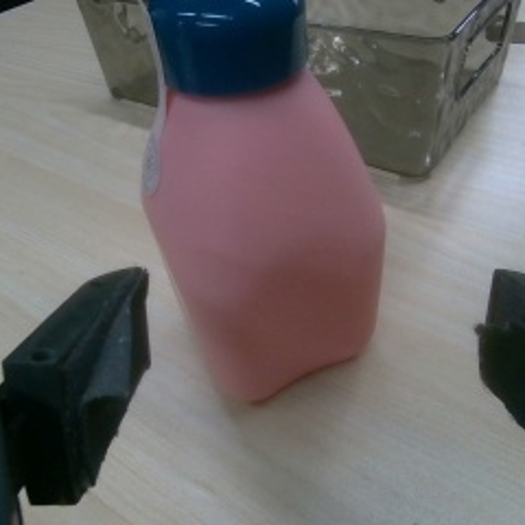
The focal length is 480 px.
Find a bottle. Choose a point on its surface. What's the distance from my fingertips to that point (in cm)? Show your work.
Where the fingertips would meet: pixel (308, 290), depth ≈ 11.2 cm
Bottle: pixel (267, 230), depth ≈ 12.6 cm
Forward = object depth - fingertip depth = 12.6 - 11.2 = 1.4 cm
Right of the fingertips ≈ -0.9 cm
Down from the fingertips ≈ -1.5 cm
Straight-line distance = √(forward² + right² + down²) = √(1.4² + (-0.9)² + (-1.5)²) = 2.2 cm
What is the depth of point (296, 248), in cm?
13.1
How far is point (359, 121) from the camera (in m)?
0.256
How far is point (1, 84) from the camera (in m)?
0.411
